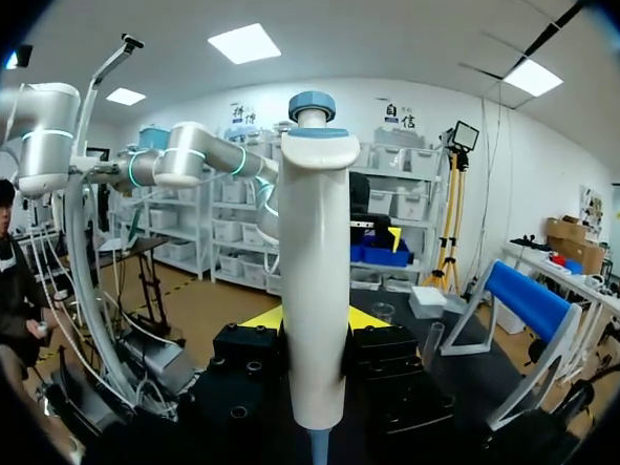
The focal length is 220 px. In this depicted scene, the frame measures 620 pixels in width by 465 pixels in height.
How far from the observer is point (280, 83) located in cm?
243.0

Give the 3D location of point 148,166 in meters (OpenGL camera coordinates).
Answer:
(-0.474, 0.188, -0.499)

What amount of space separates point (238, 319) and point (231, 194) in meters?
1.30

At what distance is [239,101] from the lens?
2.59m

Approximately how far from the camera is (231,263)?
2.41 metres

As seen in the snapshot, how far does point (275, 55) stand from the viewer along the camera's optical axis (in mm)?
1781

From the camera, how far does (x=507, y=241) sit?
6.620 ft

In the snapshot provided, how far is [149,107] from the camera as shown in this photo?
2.79 meters

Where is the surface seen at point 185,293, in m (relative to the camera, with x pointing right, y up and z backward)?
(-1.374, -0.673, -2.094)

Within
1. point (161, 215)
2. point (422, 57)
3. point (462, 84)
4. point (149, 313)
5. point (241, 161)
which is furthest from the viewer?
point (161, 215)

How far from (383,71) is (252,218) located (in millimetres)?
2379

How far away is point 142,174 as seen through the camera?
0.51 m

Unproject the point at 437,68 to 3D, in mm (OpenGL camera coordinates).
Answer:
(1362, 1754, -1586)

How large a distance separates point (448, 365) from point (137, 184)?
102.4 cm

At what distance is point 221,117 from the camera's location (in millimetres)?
2689

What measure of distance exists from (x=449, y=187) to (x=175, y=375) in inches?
96.40

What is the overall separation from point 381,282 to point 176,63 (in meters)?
3.44

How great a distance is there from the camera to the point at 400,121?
216.1cm

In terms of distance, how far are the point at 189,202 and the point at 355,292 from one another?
2286mm

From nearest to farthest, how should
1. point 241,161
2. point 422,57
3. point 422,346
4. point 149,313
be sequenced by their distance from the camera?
point 422,346, point 241,161, point 149,313, point 422,57

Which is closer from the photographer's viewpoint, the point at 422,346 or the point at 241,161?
the point at 422,346

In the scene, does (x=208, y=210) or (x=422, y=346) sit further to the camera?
(x=208, y=210)
